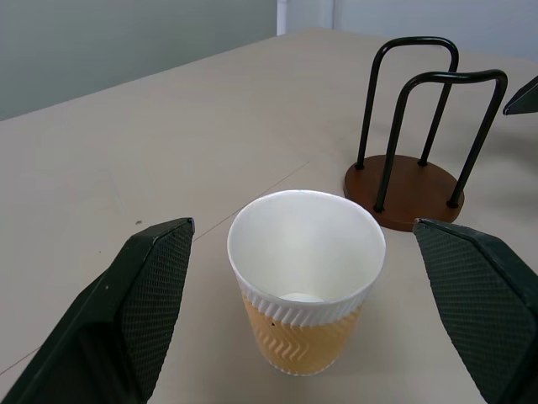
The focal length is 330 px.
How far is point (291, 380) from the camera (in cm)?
18.7
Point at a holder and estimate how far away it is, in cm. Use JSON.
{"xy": [423, 191], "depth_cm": 29.8}
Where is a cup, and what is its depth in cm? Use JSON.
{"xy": [307, 248], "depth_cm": 19.8}
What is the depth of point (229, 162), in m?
0.369
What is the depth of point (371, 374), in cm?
18.7
